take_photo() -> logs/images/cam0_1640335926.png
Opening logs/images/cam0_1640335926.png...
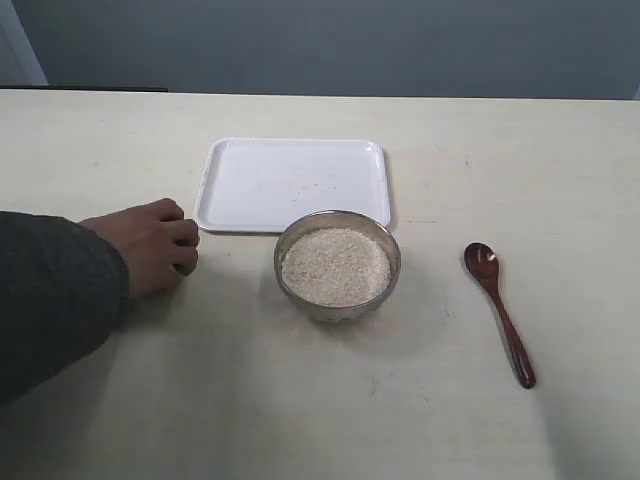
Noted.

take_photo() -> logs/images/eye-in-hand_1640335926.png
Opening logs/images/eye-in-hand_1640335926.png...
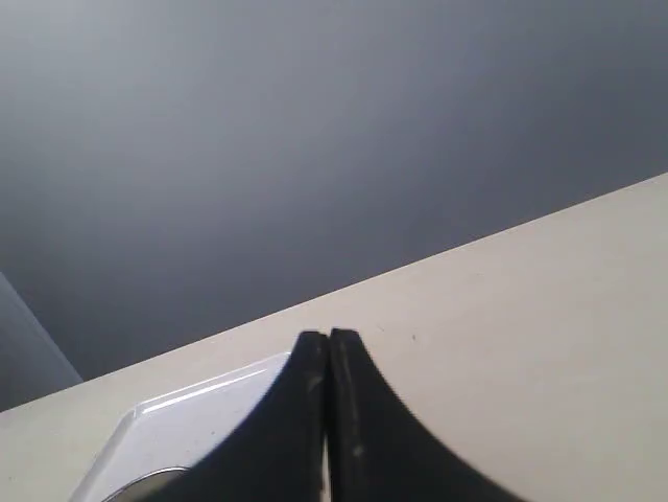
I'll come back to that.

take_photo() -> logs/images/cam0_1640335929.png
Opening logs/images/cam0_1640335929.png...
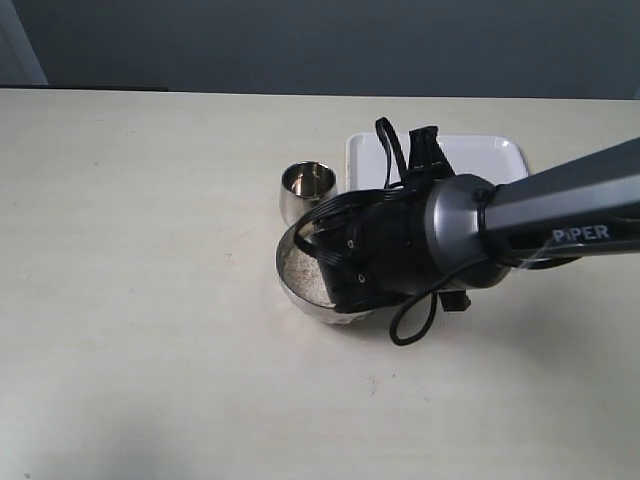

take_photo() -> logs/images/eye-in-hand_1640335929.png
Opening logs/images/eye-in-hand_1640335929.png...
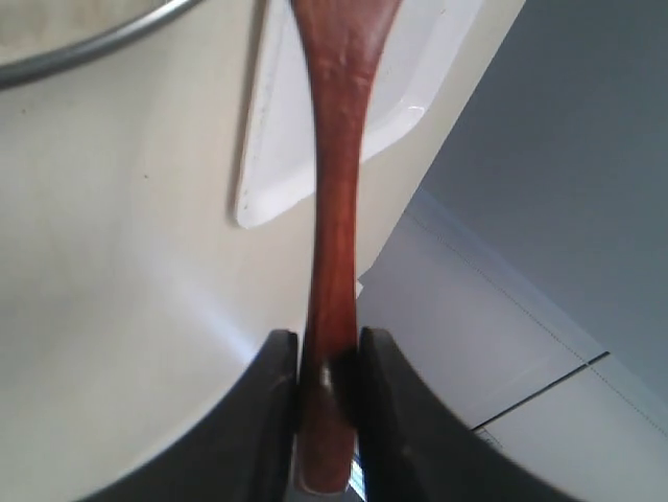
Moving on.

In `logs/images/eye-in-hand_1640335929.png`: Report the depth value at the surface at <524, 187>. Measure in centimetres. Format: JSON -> {"result_cm": 80.7}
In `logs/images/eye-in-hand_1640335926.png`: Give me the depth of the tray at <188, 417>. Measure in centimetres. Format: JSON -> {"result_cm": 60.4}
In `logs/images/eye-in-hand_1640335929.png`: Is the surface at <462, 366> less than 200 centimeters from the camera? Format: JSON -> {"result": true}
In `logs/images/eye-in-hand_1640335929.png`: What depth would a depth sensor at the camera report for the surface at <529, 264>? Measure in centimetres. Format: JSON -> {"result_cm": 88.1}
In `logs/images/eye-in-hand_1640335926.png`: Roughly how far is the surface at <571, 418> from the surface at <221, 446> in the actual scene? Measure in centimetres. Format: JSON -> {"result_cm": 36.8}
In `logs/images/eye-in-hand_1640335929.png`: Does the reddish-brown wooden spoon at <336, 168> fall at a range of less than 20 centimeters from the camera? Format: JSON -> {"result": true}
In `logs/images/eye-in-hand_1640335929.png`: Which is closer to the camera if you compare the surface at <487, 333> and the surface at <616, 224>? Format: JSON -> {"result": "surface at <616, 224>"}
